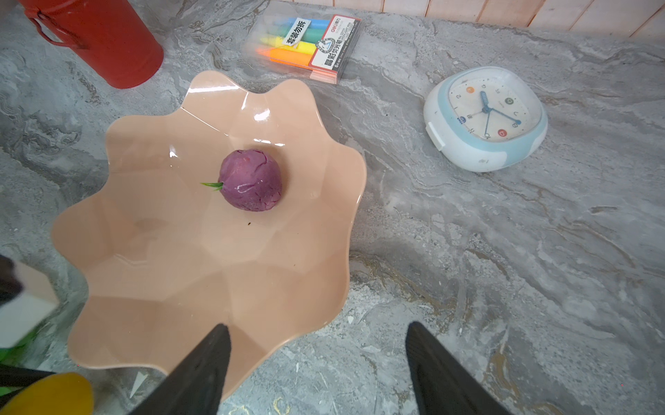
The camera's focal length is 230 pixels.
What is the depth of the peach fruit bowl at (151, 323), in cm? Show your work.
True span ~ 23.7 cm
Opposite edges: (67, 209), (348, 253)
Apparent span = sqrt((348 - 67)**2 + (253 - 209)**2) = 284 px
Depth = focal length * true span / apparent span = 230 * 23.7 / 284 = 19.2 cm
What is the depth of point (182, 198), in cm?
24.6
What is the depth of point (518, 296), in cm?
20.0
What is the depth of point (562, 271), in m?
0.203
